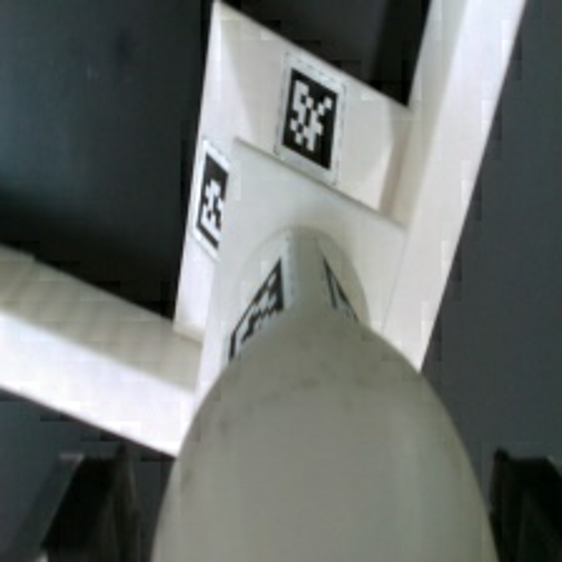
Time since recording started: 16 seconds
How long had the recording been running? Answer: The recording had been running for 16 seconds.
Which has more distance from the camera: point [46, 209] or the bulb @ [314, 427]? Answer: point [46, 209]
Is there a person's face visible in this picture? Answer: No, there is no face visible in the picture.
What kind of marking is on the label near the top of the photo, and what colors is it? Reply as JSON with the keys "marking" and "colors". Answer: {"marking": "blocky square-grid code", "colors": ["black", "white"]}
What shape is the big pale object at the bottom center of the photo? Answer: It is rounded like a dome, narrowing toward the top.
Tell me the distance from the viewpoint to point [84, 53]. Answer in cm. Digits only. Answer: 16.6
